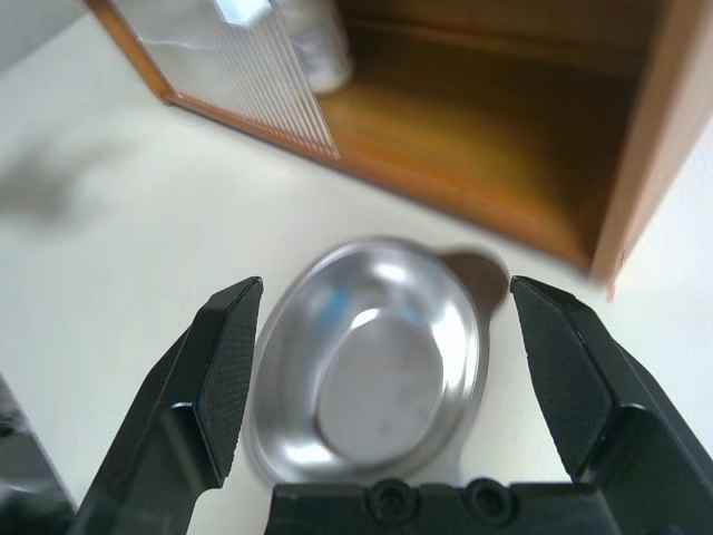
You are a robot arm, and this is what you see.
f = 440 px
(1) Guess how far the spot at 191,483 is from the lens.
a: 14 cm
b: 7 cm
Solution: b: 7 cm
(2) Guess how far the spot at 555,496 is from the lens.
a: 6 cm
b: 22 cm
c: 12 cm
Solution: a: 6 cm
(3) Guess how far the spot at 152,64 is from the lens.
a: 44 cm
b: 89 cm
Solution: a: 44 cm
(4) Guess how far the spot at 292,309 is from the lens.
a: 25 cm
b: 50 cm
Solution: a: 25 cm
(5) Guess how far the spot at 654,418 is from the lens.
a: 4 cm
b: 7 cm
c: 10 cm
Solution: b: 7 cm
(6) Guess how far the spot at 400,484 is from the lens.
a: 6 cm
b: 4 cm
c: 3 cm
d: 2 cm
Solution: a: 6 cm
(7) The spot at 183,396 — depth?
a: 7 cm
b: 3 cm
Solution: a: 7 cm
(8) The spot at 191,483 from the spot at 400,484, distance?
a: 4 cm
b: 6 cm
Solution: a: 4 cm
